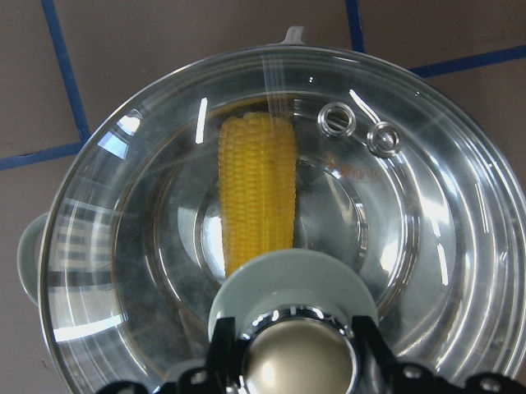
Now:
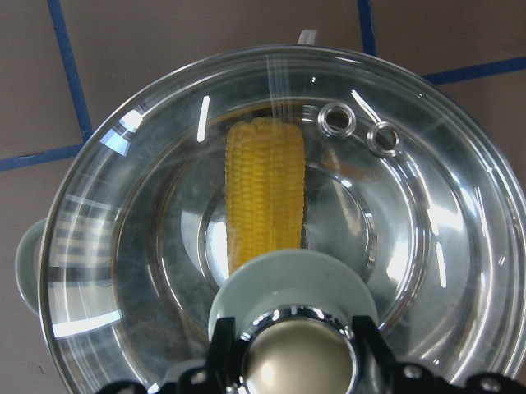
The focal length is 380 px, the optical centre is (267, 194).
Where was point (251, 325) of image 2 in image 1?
moved
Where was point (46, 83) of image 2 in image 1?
[42, 83]
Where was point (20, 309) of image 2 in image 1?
[22, 305]
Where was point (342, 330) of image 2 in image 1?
moved
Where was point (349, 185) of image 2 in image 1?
[340, 176]
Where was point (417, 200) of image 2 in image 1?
[405, 190]
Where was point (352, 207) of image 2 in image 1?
[345, 199]
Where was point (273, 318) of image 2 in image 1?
moved
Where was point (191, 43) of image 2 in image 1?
[184, 42]
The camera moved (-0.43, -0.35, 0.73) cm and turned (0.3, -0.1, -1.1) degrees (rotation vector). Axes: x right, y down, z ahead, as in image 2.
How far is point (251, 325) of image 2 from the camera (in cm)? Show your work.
Match in image 1: it moved, so can't triangulate
Depth ~ 13.8 cm
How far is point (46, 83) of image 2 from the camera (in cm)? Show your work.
Match in image 1: (42, 83)
Lens distortion: small
Without the rotation = (42, 83) rotated by (-0.3, 0.1, 1.1) degrees = (45, 81)
Parallax in y = 81 - 83 = -2 px, too small to triangulate
Depth ~ 30.9 cm
